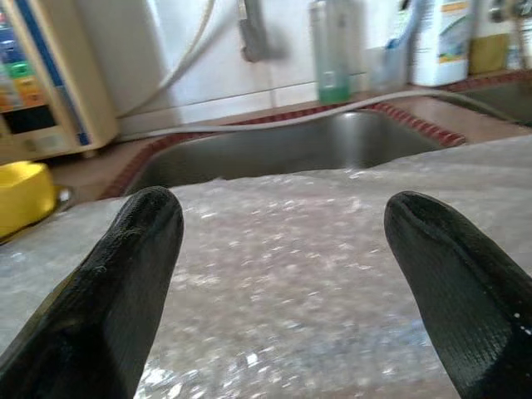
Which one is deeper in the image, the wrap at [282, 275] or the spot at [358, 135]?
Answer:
The spot at [358, 135]
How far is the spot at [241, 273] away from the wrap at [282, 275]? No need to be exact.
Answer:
About 1 inch
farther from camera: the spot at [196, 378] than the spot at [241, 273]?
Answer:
No
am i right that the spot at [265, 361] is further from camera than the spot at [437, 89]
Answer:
No
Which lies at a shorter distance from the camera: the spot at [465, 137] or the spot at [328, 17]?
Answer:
The spot at [465, 137]
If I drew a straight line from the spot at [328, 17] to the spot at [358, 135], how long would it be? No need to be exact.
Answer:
About 8 inches
